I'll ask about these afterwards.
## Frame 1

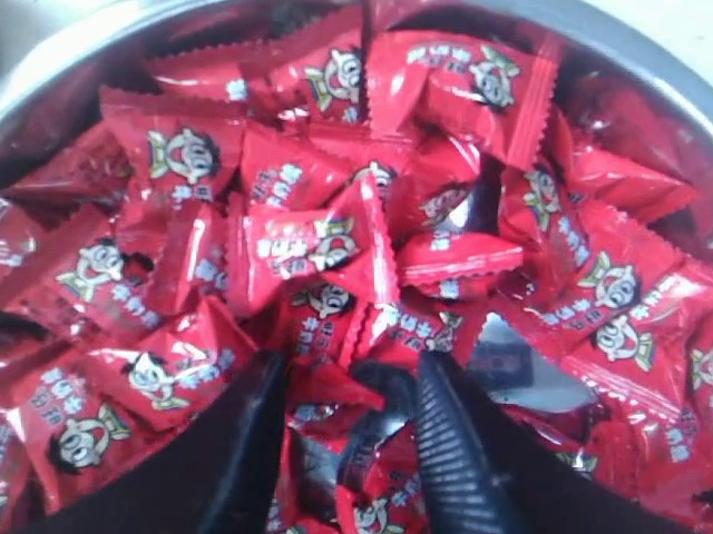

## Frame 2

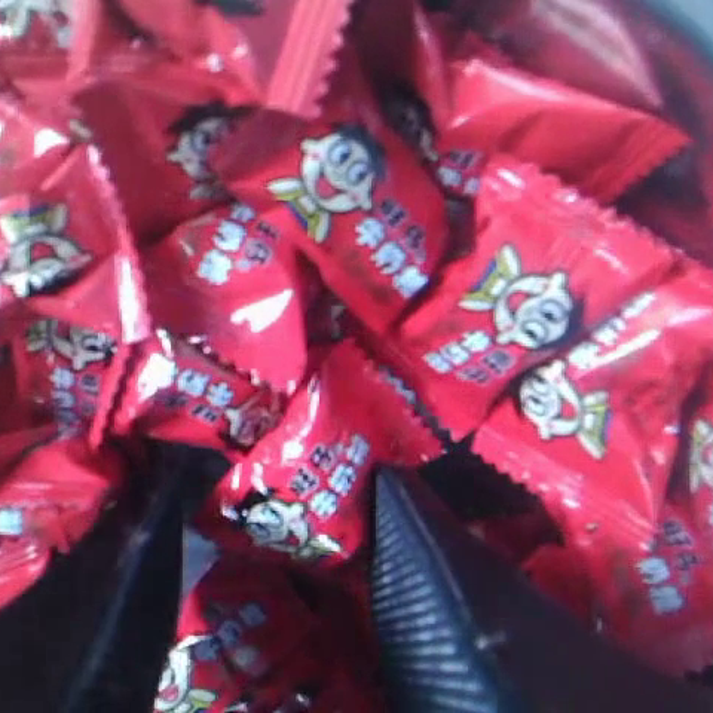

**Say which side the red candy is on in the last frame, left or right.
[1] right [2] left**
1

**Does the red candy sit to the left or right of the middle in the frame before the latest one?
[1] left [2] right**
2

